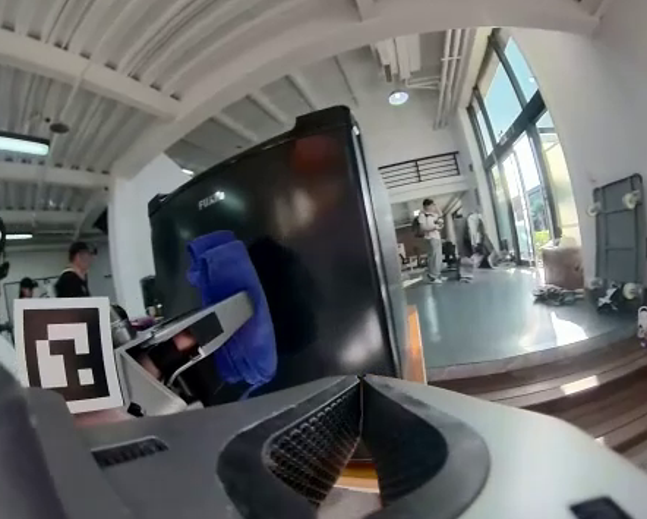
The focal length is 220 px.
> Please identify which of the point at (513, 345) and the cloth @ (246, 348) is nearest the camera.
cloth @ (246, 348)
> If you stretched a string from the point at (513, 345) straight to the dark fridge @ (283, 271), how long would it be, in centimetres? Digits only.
176.8
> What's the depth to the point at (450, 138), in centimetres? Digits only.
518.8
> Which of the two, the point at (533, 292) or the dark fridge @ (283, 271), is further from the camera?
point at (533, 292)
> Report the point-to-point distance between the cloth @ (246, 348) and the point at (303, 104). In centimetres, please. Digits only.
768.1
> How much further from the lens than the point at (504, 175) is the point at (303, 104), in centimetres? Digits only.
232.3
